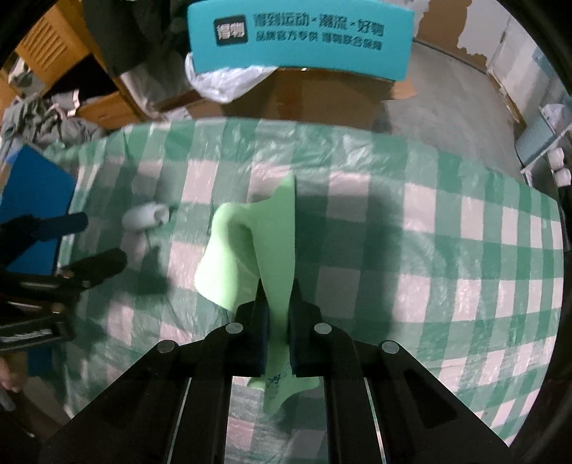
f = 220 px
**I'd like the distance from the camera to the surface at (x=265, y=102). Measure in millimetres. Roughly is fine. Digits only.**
365

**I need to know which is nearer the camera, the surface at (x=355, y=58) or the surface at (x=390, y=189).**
surface at (x=390, y=189)

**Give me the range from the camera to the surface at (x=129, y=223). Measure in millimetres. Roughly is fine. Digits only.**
158

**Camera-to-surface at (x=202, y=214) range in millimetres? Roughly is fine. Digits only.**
164

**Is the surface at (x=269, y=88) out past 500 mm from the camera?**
No

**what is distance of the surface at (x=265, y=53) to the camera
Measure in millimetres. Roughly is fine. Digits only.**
250

